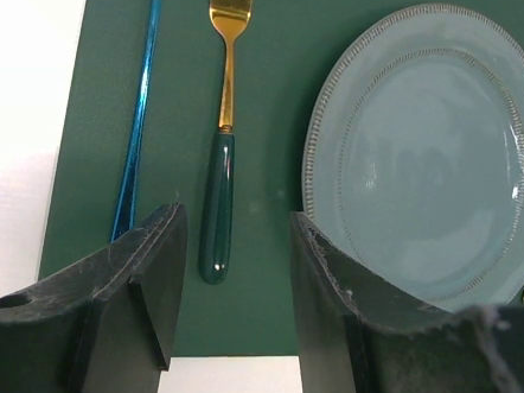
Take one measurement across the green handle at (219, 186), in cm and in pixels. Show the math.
Physical size ≈ 8.2 cm
Edge pixels: (211, 283), (225, 132)
Size in the image = √((225 - 211)² + (283 - 132)²) = 152 px
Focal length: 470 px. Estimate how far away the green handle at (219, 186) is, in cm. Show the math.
Depth = focal length × physical size / size in the image = 470 × 8.2 / 152 = 25.4 cm
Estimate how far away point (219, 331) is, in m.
0.263
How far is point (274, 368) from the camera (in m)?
0.279
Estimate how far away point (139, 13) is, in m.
0.236
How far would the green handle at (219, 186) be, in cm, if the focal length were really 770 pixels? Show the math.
Depth = focal length × physical size / size in the image = 770 × 8.2 / 152 = 41.5 cm
